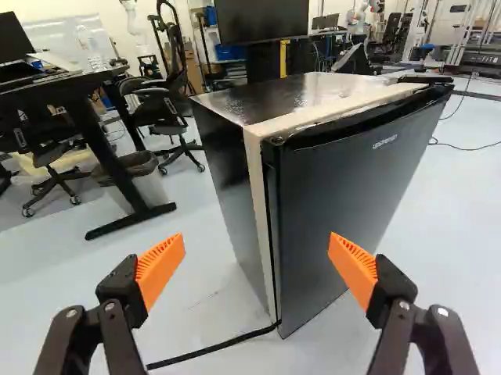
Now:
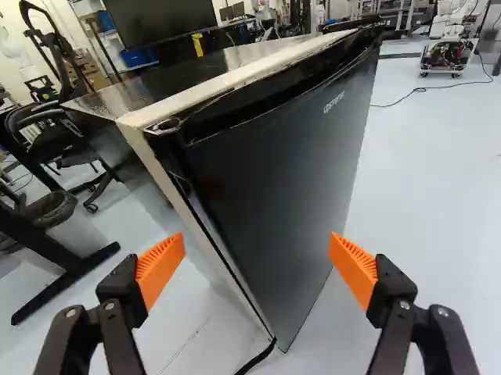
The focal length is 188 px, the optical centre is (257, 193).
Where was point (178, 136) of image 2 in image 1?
[280, 147]
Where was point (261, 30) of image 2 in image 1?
[349, 43]
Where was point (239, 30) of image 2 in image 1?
[327, 40]
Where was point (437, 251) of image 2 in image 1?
[466, 311]
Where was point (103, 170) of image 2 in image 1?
[178, 144]
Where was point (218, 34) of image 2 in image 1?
[305, 43]
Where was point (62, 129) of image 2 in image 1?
[159, 104]
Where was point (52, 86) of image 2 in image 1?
[157, 65]
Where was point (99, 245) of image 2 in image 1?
[160, 201]
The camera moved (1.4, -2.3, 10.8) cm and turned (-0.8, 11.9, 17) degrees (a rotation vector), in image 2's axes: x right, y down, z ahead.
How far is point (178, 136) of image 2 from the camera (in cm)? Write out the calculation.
Same point in image 1: (280, 147)
Lens distortion: small
Without the rotation = (280, 147) rotated by (0.8, -11.9, -17) degrees = (226, 145)
Shift in x = 226 - 178 = 48 px
Pixels from centre = 226 - 257 = -31 px
Depth = (focal length × move right - pixels from centre × move ahead) / shift = (188 × 1.4 - (-31) × 10.8) / 48 = (263.2 - (-334.8)) / 48 = 598 / 48 = 12.5 cm
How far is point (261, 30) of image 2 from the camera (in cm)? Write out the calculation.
Same point in image 1: (349, 43)
Lens distortion: small
Without the rotation = (349, 43) rotated by (0.8, -11.9, -17) degrees = (261, 33)
Shift in y = 33 - 30 = 3 px, too small to triangulate
Depth ≈ 531.4 cm
